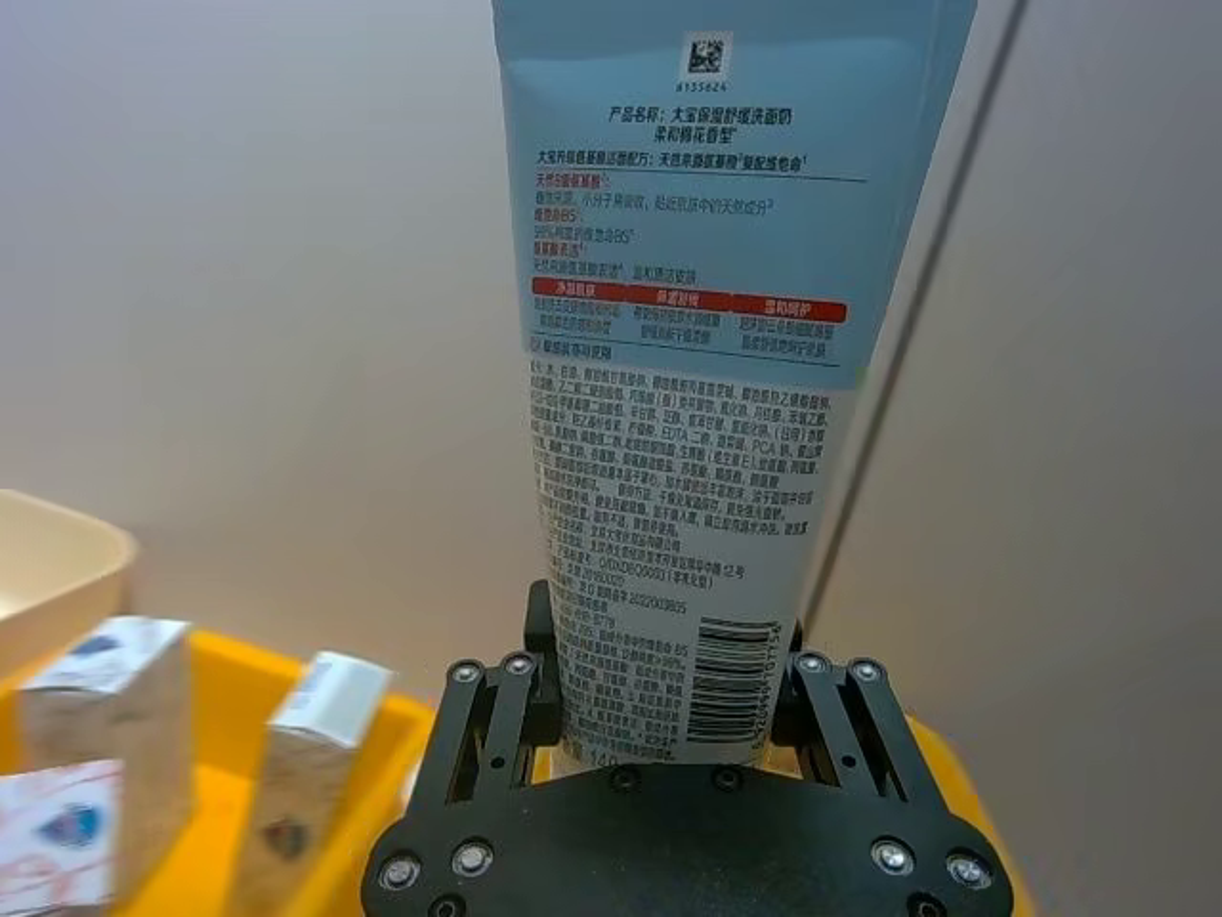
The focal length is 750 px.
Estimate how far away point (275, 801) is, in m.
0.302
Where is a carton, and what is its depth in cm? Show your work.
Pixel: (319, 725)
Edge pixels: (261, 771), (339, 803)
Size in the image = √((339 - 261)² + (803 - 771)²) = 84 px
Real size ≈ 3.4 cm
Depth = focal length · real size / size in the image = 750 · 3.4 / 84 = 30.4 cm
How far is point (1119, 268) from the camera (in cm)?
36.3
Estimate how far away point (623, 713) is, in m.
0.143
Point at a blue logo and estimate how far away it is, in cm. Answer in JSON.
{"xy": [73, 830], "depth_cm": 22.4}
